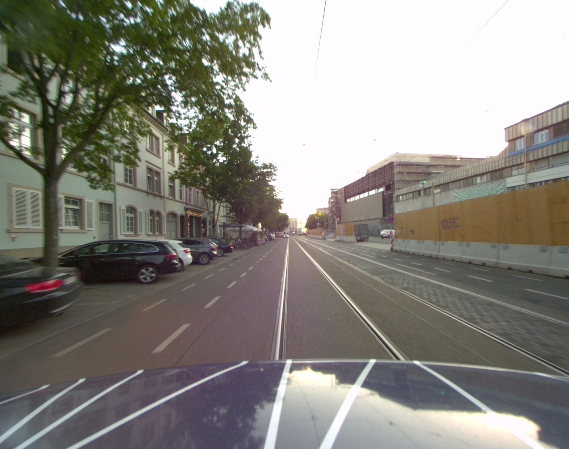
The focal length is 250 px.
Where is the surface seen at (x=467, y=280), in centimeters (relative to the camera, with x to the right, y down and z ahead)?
(611, 187, 806)

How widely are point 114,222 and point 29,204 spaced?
16.0ft

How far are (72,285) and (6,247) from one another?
24.9 feet

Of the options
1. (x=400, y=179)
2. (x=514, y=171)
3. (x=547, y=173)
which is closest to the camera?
(x=547, y=173)

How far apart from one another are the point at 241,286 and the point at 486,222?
1061 cm

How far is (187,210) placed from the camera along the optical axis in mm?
25812

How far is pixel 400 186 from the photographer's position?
210ft

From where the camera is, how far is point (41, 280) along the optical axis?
452 cm

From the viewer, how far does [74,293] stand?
16.5 ft

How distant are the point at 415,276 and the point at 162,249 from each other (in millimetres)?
9109

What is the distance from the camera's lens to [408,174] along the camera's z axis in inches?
2534

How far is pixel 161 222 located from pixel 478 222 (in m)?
21.4

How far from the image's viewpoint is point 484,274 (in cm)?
917

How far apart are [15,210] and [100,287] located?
5.38m

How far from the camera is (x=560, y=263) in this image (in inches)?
297

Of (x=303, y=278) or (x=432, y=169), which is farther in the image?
(x=432, y=169)

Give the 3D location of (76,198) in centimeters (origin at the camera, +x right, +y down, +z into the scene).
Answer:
(-1042, -129, 1268)

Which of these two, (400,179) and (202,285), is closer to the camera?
(202,285)

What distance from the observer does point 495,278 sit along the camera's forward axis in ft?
27.2

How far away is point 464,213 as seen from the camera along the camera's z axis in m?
11.8

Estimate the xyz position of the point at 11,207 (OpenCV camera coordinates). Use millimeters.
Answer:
(-10471, -648, 9775)

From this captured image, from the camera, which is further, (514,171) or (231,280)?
(514,171)

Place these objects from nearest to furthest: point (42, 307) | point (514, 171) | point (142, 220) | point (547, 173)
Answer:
point (42, 307)
point (142, 220)
point (547, 173)
point (514, 171)
